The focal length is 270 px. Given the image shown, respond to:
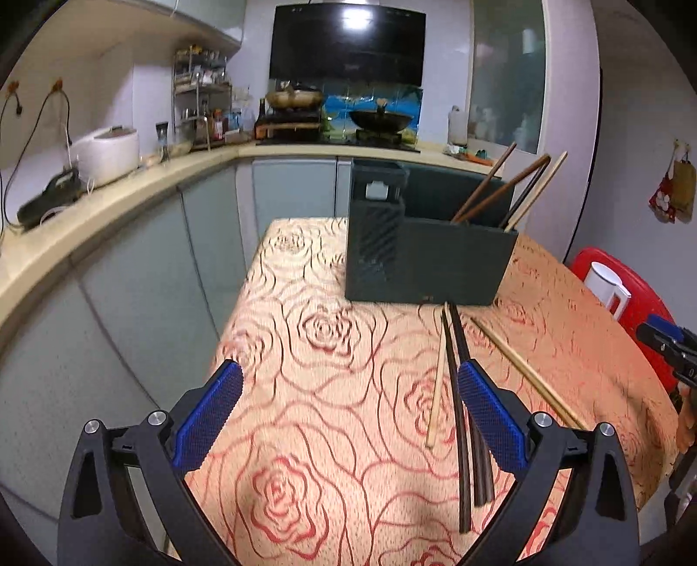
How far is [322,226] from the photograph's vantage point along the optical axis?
530mm

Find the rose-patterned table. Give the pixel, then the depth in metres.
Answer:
[331, 348], 0.270 metres

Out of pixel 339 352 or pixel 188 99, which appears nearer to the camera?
pixel 339 352

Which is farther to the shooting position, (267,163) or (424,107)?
(424,107)

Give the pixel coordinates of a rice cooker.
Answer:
(107, 155)

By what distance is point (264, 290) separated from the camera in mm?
345

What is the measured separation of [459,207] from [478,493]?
0.305 m

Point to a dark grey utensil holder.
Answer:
(425, 257)

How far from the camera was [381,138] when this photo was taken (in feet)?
4.050

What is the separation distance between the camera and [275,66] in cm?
106.6

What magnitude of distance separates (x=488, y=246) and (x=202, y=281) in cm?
88.4

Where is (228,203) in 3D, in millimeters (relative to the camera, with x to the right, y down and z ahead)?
(-505, -359, 1011)

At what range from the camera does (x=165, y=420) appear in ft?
0.205

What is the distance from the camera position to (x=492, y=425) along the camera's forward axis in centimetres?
7.4

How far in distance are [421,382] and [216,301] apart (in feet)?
3.101

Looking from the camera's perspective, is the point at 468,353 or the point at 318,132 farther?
the point at 318,132

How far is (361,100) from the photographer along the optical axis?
1.306 metres

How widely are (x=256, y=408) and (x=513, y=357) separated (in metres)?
0.276

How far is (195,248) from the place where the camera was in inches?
30.87

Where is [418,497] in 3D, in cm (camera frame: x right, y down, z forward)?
(5.1, 15.2, 14.7)
